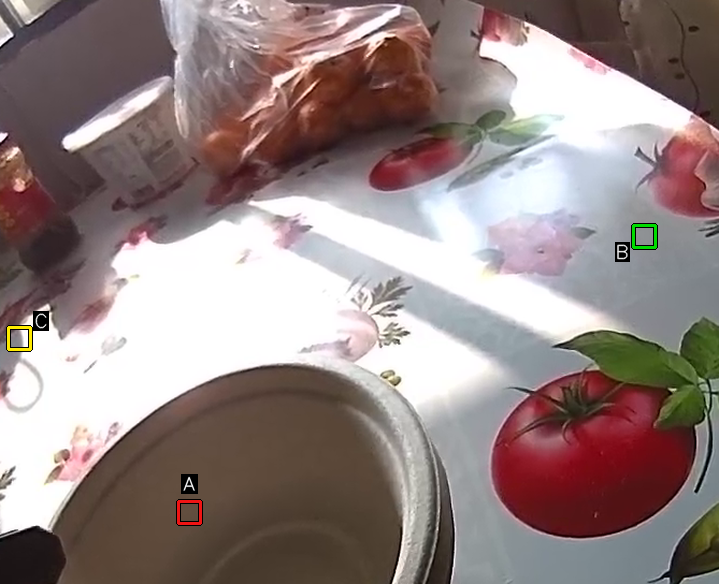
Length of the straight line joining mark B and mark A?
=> 21.8 cm
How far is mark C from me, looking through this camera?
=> 49.7 cm
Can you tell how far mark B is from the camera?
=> 27.4 cm
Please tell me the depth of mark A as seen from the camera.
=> 19.5 cm
